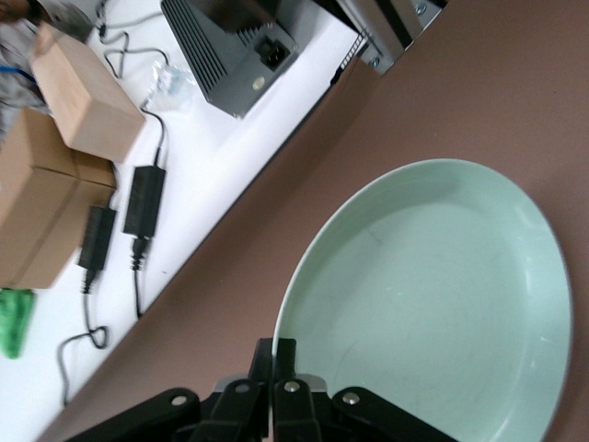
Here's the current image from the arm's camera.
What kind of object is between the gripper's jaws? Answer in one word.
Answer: Plate
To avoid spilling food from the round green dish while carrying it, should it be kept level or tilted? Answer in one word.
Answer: Level
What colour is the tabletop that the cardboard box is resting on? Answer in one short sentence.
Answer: The tabletop under the cardboard box is white.
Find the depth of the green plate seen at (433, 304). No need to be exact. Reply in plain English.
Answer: Roughly 17 cm from the viewpoint.
